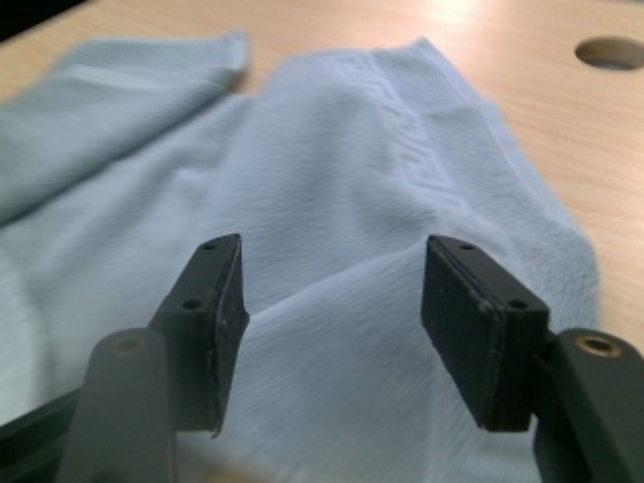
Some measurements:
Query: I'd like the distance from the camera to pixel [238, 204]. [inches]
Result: Around 9.8 in
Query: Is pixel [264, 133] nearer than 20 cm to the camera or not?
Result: No
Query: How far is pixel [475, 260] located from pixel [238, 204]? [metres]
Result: Around 0.178 m
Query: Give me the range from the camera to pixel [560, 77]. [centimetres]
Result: Around 31.3 cm
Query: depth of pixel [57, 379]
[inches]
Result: Around 8.0 in
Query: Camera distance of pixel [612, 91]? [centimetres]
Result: Around 29.8 cm
